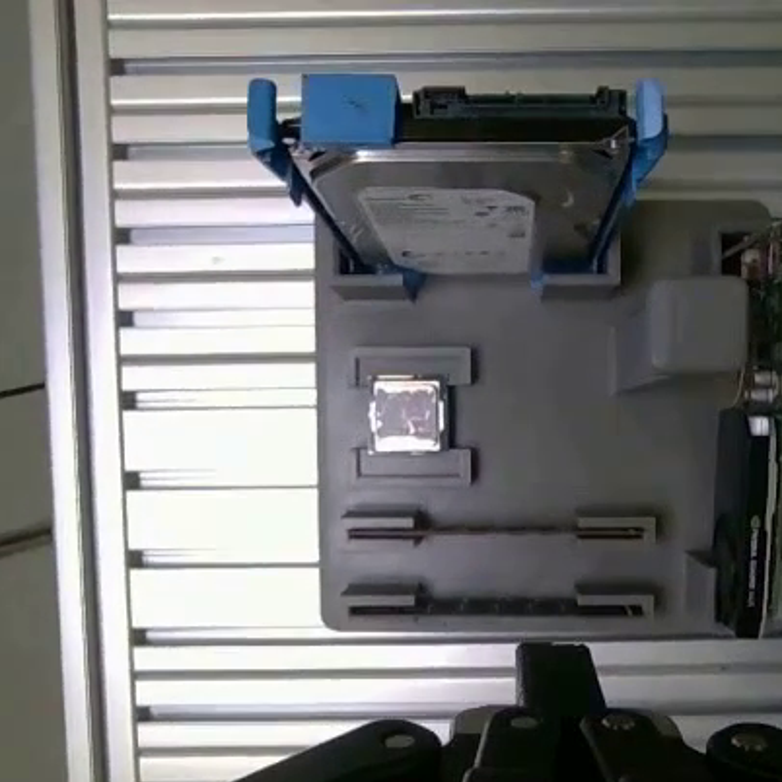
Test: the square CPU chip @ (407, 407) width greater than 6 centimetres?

No

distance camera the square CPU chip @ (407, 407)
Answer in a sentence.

In this image, the depth of the square CPU chip @ (407, 407) is roughly 35.3 centimetres.

